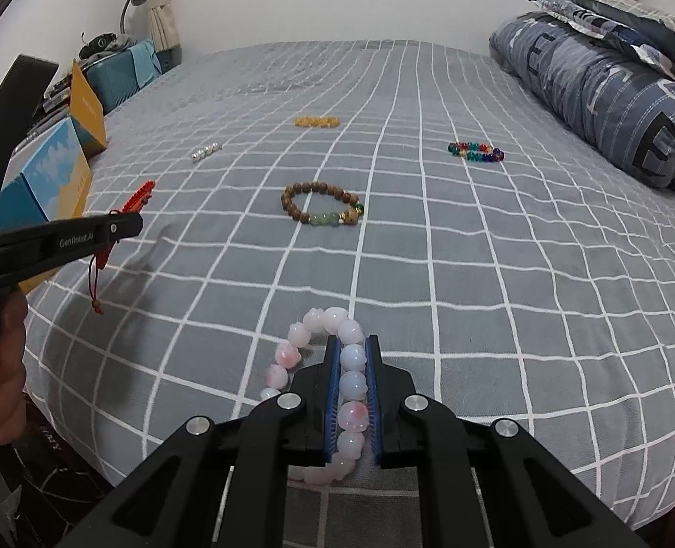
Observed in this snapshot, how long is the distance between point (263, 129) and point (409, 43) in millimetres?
911

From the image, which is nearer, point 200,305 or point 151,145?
point 200,305

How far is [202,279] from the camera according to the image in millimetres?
187

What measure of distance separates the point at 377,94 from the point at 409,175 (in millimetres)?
392

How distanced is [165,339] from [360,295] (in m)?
0.124

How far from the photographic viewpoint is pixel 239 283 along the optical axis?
0.603ft

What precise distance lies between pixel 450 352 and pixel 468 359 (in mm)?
11

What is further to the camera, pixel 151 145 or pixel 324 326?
pixel 151 145

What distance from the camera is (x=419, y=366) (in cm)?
14.1

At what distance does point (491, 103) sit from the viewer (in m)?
0.531

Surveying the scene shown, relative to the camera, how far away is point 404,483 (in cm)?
10.4

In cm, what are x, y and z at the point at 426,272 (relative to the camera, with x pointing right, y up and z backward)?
(5.9, 0.1, -18.6)

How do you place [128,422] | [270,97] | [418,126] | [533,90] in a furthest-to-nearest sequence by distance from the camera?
[533,90], [270,97], [418,126], [128,422]

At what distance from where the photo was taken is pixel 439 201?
0.238 m

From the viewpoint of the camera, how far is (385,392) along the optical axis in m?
0.079

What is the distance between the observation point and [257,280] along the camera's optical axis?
18.6 centimetres

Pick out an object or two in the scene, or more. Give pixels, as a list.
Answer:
- pink bead bracelet (347, 387)

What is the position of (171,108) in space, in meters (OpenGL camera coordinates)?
(-0.454, 0.440, -0.600)
